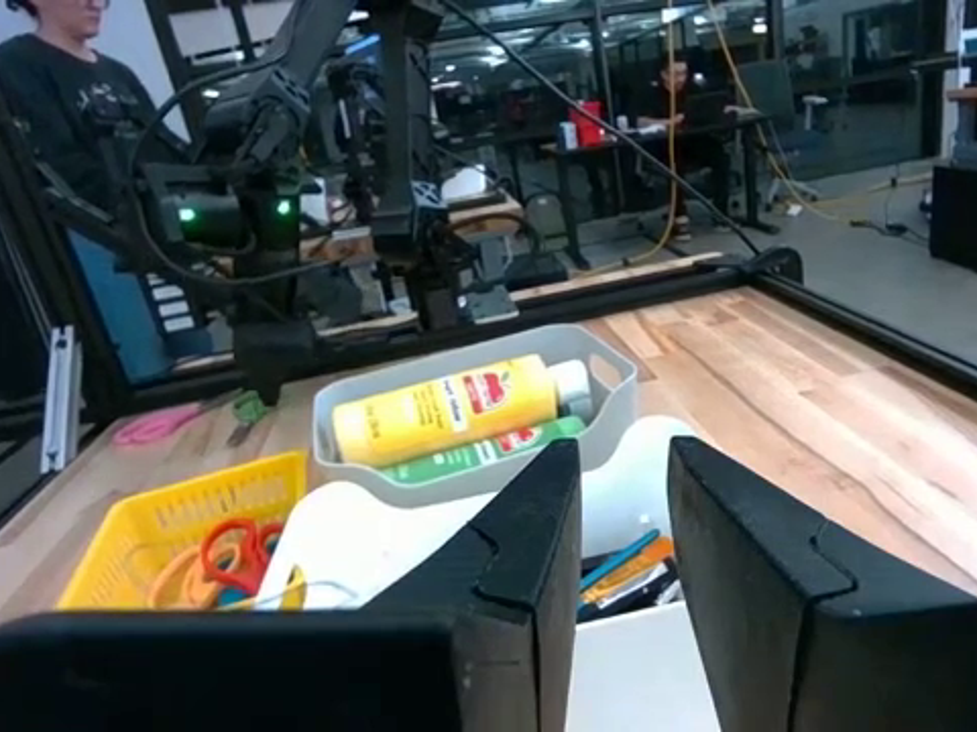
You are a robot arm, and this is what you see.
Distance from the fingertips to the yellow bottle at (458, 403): 0.309 m.
